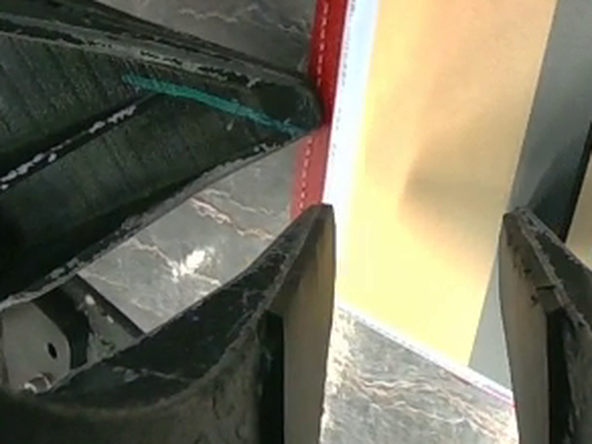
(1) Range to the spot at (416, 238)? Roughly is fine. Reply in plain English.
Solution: That's 7 in.
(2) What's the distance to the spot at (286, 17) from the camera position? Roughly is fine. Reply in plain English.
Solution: Its depth is about 7 in.
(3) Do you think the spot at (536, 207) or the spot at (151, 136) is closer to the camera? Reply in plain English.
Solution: the spot at (536, 207)
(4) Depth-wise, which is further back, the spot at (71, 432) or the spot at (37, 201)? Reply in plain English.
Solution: The spot at (37, 201) is further away.
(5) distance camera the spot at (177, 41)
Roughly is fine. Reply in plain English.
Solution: 7 in or so.
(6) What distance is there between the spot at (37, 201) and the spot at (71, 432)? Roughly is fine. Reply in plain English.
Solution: That's roughly 5 in.
